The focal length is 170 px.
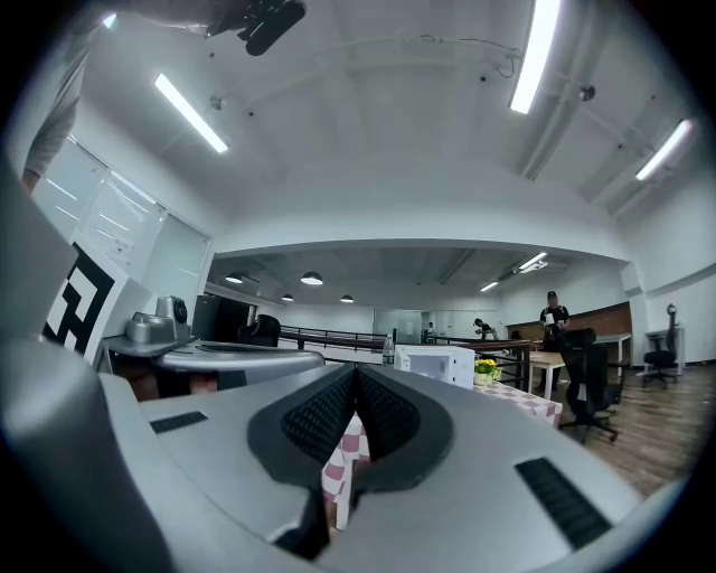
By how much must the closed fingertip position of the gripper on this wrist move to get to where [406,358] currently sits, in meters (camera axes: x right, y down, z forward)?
(0.188, 0.227, 0.491)

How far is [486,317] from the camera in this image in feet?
17.625

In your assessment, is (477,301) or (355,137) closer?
(355,137)

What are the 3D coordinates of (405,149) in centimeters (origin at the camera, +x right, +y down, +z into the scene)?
(73.1, -211.9, 218.6)

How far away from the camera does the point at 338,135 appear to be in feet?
6.884

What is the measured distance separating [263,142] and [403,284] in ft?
19.589

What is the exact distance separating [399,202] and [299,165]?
6.637 feet

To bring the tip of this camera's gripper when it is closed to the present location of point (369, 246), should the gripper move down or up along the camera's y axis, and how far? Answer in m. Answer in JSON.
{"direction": "up", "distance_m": 0.535}

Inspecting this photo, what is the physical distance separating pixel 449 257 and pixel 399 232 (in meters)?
3.715

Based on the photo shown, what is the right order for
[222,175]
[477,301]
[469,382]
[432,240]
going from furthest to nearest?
[477,301] → [222,175] → [432,240] → [469,382]

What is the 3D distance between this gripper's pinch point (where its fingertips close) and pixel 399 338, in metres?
6.739

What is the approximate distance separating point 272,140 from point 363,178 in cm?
169.5

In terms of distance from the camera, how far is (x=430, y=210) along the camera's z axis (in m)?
1.943

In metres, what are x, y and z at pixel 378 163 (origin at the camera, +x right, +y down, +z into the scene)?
(0.310, -1.885, 2.305)

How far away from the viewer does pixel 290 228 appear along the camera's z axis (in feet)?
7.535

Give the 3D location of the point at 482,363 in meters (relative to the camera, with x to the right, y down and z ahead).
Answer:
(0.856, 0.543, 0.955)

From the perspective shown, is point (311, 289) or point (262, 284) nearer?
point (262, 284)

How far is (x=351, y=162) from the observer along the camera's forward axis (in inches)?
95.05

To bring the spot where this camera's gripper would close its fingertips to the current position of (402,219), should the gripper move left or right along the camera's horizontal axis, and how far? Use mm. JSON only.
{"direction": "right", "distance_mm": 540}

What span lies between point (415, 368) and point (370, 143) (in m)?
3.013

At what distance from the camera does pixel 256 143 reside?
211.8cm

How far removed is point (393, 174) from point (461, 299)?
213.54 inches

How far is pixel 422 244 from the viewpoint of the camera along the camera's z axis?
1.951m

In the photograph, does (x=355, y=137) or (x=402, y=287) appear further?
(x=402, y=287)

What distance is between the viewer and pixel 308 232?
220.0 centimetres

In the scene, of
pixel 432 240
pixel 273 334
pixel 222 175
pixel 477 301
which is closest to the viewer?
pixel 273 334

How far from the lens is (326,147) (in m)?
2.283
